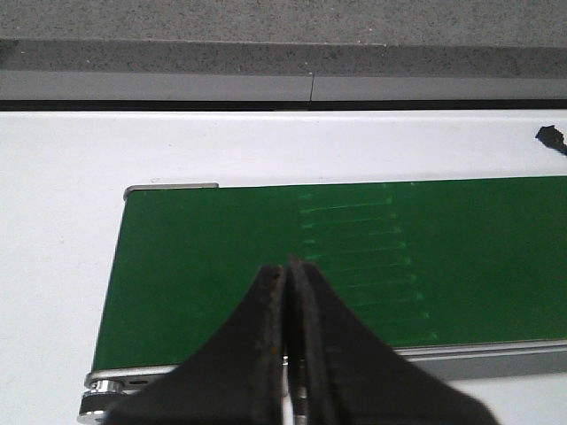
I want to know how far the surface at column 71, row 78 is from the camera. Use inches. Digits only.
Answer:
19.9
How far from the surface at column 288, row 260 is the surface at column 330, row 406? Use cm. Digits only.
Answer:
24.1
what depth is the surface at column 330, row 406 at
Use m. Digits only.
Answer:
0.063
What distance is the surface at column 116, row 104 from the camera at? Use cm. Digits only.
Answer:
54.1
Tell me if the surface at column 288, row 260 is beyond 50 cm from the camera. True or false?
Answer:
False.
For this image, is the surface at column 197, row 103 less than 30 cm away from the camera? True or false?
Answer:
False.
